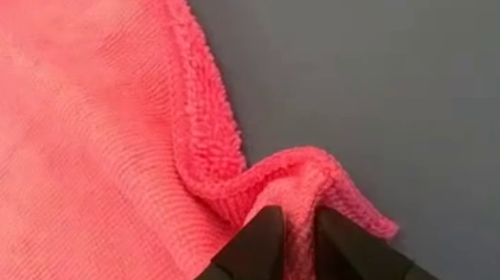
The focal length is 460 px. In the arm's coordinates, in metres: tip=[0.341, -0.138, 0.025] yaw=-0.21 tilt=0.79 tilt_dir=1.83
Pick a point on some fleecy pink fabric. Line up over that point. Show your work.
Fleecy pink fabric: pixel (32, 187)
Where the gripper would land: (295, 227)
Gap right in the picture ≈ -0.106 m
Gap up in the picture ≈ 0.023 m
Picture right, in the arm's axes = (cos(yaw), sin(yaw)) = (cos(-0.21), sin(-0.21)) = (0.978, -0.208)
Picture up, in the arm's axes = (-sin(yaw), cos(yaw)) = (0.208, 0.978)
Move = gap right × picture right + gap up × picture up = -0.106 × (0.978, -0.208) + 0.023 × (0.208, 0.978) = (-0.099, 0.045) m
Target = tip + move = (0.341, -0.138) + (-0.099, 0.045) = (0.242, -0.093) m
Length of the move = √((-0.099)² + 0.045²) = 0.109 m
Lined up before moving (within 0.02 m)? 0.109 ≥ 0.02, so no
